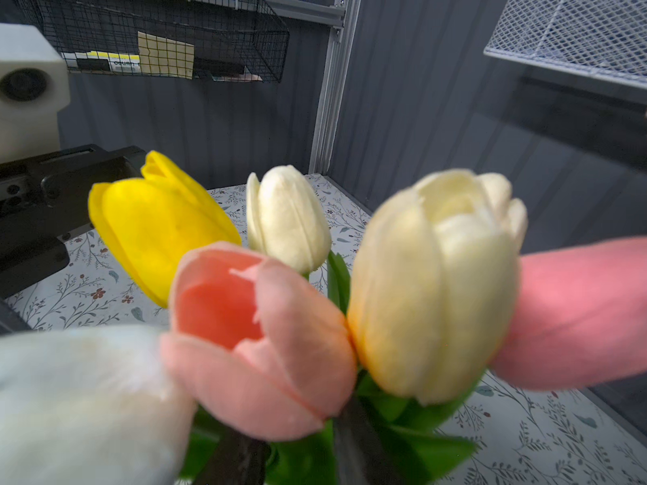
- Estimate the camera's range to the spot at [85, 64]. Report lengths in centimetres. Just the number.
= 35.2
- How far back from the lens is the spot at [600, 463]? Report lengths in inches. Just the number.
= 14.2
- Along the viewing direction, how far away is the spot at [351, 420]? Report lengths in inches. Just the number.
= 2.9
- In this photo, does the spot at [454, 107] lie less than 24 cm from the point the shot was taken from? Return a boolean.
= false
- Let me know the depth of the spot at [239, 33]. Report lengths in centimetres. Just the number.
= 54.6
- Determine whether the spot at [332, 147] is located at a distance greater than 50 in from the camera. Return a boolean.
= false
